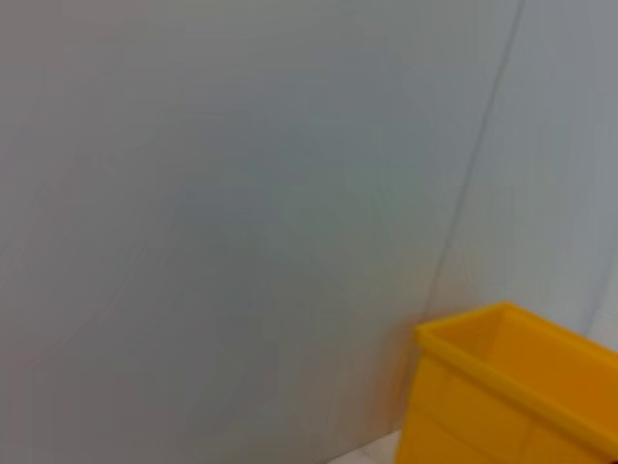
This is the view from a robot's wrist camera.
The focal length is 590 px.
the spot at pixel column 555, row 158 or the spot at pixel column 67, row 432 farther away - the spot at pixel column 555, row 158
the spot at pixel column 49, row 294 depth (from camera) - 24.5 centimetres
distance from camera to the spot at pixel column 218, row 216 - 29.0 centimetres
deeper object, the spot at pixel column 157, row 386 vs the spot at pixel column 52, row 188 - the spot at pixel column 157, row 386
the spot at pixel column 323, row 378 depth estimate - 40.1 centimetres
point-to-point distance the spot at pixel column 218, row 216–the spot at pixel column 157, row 386 - 9.3 centimetres
